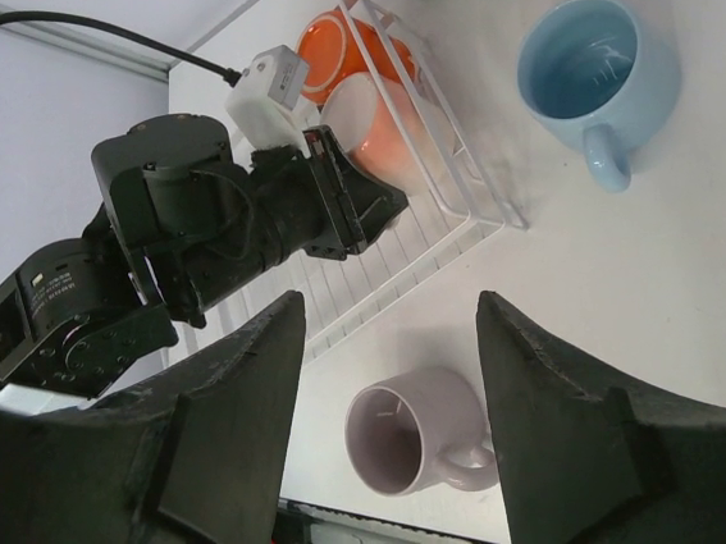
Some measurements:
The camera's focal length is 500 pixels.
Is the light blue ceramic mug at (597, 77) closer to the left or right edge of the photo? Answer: Right
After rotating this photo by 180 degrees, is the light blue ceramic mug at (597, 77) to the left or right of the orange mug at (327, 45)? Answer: Left
